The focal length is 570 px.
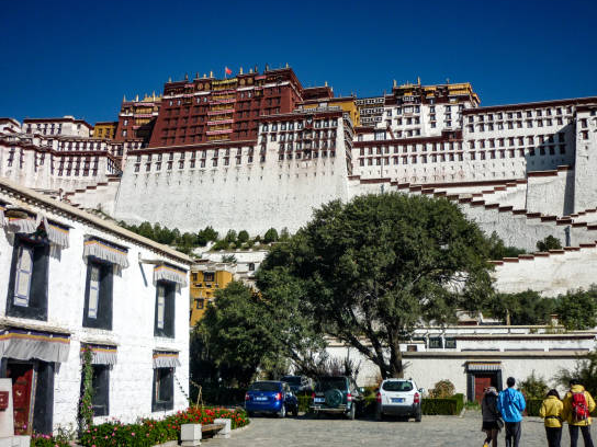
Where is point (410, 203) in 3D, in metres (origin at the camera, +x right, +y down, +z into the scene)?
(6.17, -1.11, 31.04)

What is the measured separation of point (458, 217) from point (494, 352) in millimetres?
7385

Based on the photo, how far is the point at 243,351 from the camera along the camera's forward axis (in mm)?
29525

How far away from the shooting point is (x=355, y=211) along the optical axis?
3039 cm

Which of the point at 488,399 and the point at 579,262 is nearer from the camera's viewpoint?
the point at 488,399

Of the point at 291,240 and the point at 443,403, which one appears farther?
the point at 291,240

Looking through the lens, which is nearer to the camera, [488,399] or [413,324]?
[488,399]

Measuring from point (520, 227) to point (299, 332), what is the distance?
45.9m

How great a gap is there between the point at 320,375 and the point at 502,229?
144 feet

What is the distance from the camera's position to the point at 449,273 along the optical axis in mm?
29617

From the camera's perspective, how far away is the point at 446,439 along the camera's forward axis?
600 inches

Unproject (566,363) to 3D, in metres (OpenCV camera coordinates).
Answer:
(12.35, 6.44, 25.78)

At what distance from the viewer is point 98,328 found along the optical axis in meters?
15.4

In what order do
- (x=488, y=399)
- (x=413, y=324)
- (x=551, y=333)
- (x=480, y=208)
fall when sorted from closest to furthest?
(x=488, y=399), (x=413, y=324), (x=551, y=333), (x=480, y=208)

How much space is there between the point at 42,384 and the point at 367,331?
1864 cm

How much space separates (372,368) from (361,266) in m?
8.72

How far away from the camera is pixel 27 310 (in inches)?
512

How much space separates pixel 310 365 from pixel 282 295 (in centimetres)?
476

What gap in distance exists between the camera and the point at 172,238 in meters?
75.2

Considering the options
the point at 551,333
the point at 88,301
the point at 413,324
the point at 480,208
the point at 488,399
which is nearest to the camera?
the point at 488,399

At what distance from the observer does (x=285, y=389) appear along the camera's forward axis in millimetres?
23829

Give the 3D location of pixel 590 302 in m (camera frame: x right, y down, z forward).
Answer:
(21.98, 5.98, 42.15)

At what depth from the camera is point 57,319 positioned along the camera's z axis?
1392 centimetres
